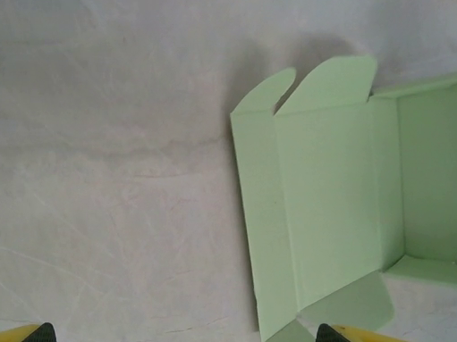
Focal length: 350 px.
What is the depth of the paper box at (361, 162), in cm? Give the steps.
Actual span ~ 20.9 cm
Endpoints: (347, 57), (383, 323)
Span in the image = sqrt((383 - 347)**2 + (323 - 57)**2) = 268 px
Depth = focal length * actual span / span in the image = 350 * 20.9 / 268 = 27.3 cm
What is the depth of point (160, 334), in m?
0.197
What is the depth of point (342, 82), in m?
0.251
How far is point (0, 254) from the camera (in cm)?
15.4
